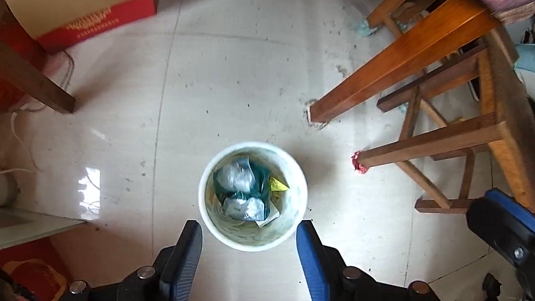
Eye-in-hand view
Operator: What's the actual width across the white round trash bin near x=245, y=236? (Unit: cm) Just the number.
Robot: 17.3
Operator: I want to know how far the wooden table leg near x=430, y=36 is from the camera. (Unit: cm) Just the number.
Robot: 19.7
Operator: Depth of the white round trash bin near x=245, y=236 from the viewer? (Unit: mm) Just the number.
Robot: 409
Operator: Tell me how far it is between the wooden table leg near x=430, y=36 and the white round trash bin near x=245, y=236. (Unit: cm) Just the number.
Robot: 41.6
